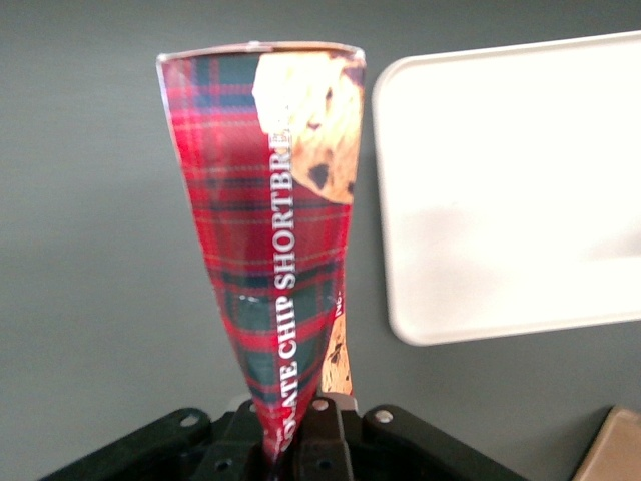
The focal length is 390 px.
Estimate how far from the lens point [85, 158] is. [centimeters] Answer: Its depth is about 34.6 cm.
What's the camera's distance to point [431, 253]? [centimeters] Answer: It's roughly 37.2 cm from the lens.
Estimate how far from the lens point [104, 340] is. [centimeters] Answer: Roughly 38.6 cm from the viewpoint.
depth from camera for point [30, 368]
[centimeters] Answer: The depth is 39.1 cm.
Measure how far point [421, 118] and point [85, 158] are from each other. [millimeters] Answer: Estimated: 302 mm.
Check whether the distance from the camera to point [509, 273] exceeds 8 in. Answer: yes
